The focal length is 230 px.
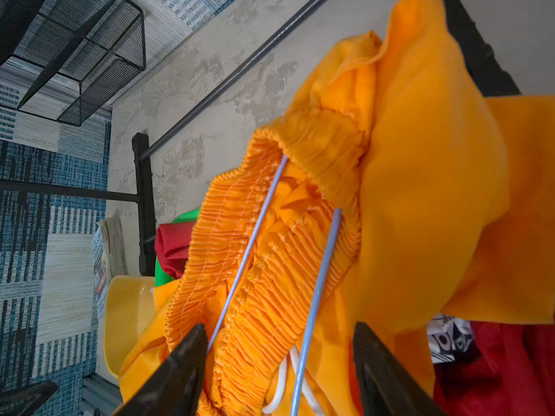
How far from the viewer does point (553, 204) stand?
3.89 inches

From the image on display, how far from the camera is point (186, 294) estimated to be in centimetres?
19.0

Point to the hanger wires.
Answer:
[247,252]

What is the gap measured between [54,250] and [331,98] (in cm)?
82.0

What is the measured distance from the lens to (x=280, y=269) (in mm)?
146

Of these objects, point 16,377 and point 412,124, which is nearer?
point 412,124

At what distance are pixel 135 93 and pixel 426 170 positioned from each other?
761mm

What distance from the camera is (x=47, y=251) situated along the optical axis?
0.618m

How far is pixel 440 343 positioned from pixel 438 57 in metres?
0.159

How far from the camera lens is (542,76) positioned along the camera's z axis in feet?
0.642

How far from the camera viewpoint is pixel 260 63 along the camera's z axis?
383 mm

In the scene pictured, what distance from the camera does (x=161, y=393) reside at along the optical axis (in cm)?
6.3

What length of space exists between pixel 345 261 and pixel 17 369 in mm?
843

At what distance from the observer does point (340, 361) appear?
122mm

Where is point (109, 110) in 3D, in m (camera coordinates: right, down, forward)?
(-0.520, -0.283, 0.724)

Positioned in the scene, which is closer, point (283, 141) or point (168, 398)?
point (168, 398)

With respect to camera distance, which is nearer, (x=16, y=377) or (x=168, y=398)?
(x=168, y=398)

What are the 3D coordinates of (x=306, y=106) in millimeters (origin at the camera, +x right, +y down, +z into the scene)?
(17, -54, 134)
